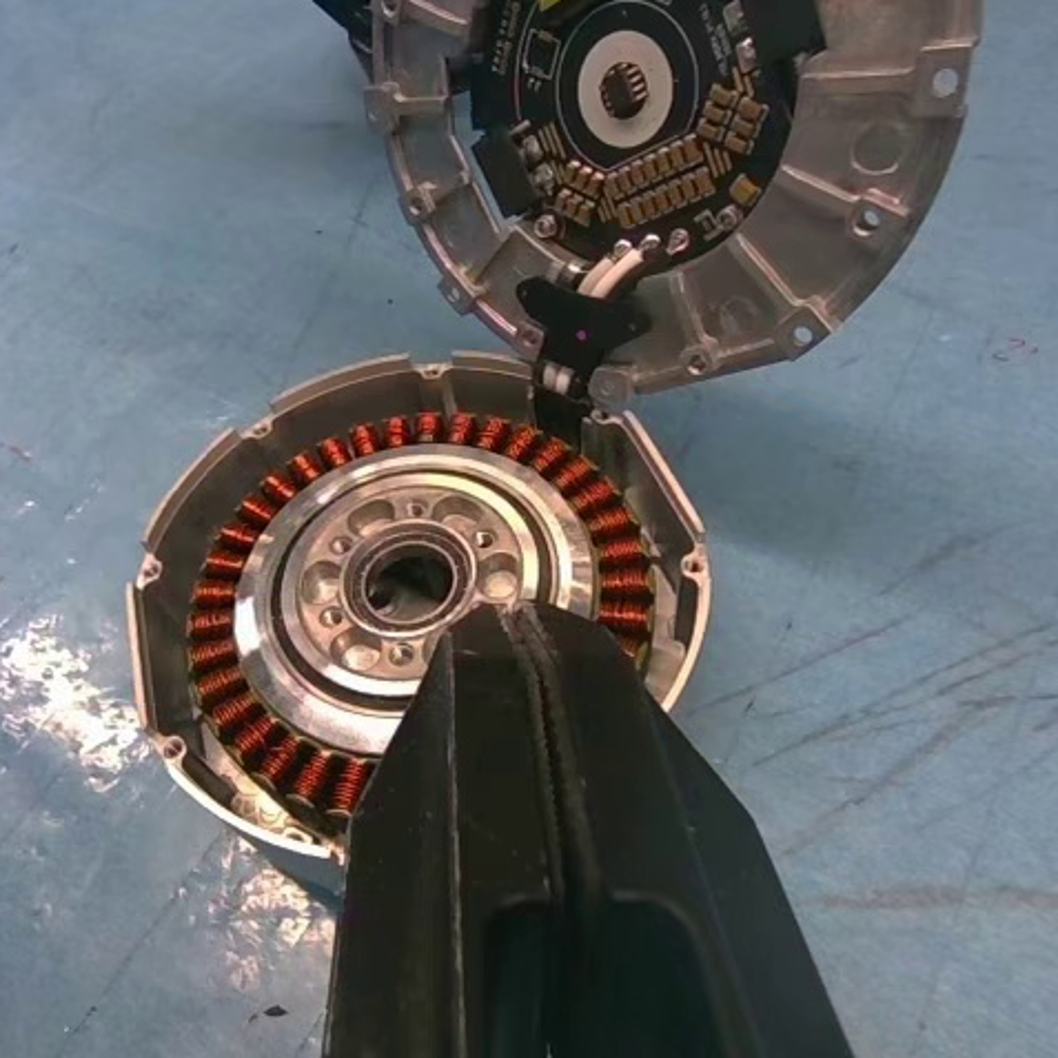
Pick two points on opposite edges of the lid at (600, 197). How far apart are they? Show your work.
True span ≈ 8.7 cm
Endpoints: (400, 197), (932, 197)
Span in the image = 932 - 400 = 532 px
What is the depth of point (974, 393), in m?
0.18
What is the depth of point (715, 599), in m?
0.17
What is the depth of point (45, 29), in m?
0.36
